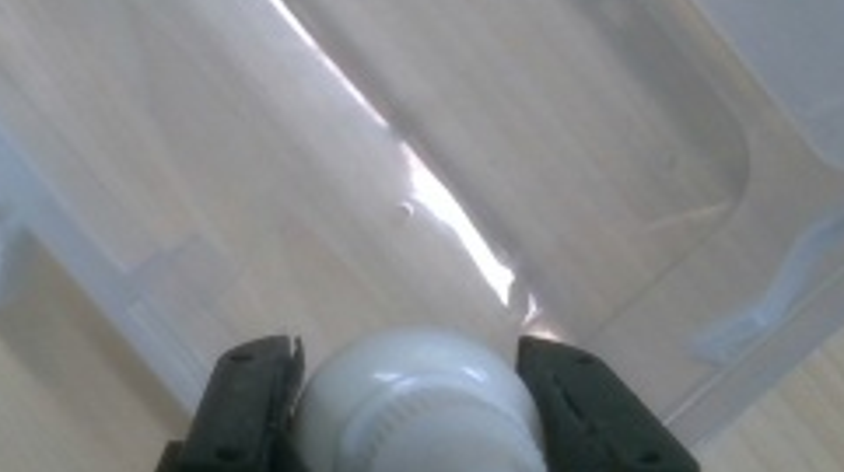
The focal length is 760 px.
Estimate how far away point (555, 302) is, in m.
0.254
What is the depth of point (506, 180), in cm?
25.2
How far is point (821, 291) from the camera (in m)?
0.256
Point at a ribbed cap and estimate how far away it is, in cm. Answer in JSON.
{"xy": [418, 452], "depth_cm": 7.6}
